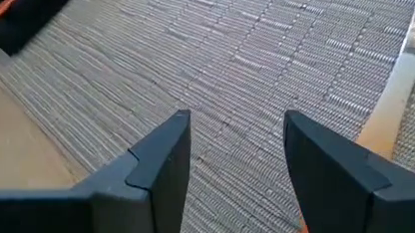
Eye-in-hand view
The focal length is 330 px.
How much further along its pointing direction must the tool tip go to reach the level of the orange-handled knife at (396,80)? Around 32 millimeters to go.
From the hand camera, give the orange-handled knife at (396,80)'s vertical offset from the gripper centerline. It's 3 millimeters up.
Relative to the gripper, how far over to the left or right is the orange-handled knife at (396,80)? Best guess: 68 millimeters to the right.
